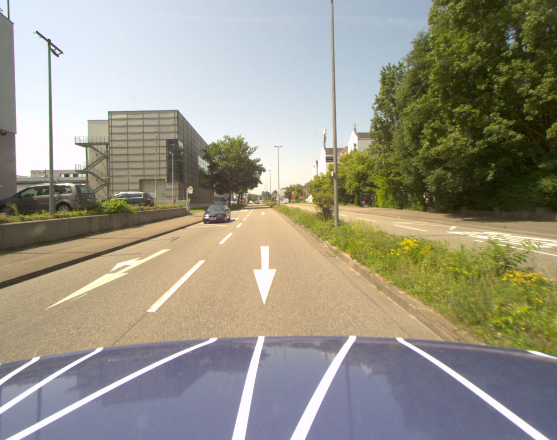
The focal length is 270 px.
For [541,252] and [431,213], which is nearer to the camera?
[541,252]

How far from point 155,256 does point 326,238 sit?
5843 millimetres

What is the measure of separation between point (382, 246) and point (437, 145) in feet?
43.0

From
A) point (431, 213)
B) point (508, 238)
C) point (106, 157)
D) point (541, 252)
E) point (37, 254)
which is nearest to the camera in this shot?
point (37, 254)

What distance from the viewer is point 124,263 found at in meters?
7.58

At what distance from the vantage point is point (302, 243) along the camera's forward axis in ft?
33.6

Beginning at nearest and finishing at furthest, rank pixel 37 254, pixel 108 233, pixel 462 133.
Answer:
pixel 37 254
pixel 108 233
pixel 462 133

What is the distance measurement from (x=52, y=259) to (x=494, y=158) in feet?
73.6

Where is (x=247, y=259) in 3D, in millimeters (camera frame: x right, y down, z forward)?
(-922, 1097, 7734)

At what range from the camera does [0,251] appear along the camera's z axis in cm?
767

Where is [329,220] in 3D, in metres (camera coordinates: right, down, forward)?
(2.38, 0.01, 13.11)

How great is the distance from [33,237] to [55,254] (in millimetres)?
1646

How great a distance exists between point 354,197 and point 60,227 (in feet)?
161

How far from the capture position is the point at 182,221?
69.1 feet

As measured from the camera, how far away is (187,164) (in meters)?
44.9

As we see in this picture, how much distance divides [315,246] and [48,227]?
9.82 metres

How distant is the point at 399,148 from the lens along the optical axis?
79.8ft

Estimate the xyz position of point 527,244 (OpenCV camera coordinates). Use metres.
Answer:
(8.91, 0.84, 10.41)

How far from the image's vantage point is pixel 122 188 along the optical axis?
39.8 meters

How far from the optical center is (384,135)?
31521mm

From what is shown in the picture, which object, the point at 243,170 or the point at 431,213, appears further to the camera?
the point at 243,170

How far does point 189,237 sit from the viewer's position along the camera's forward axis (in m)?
12.9
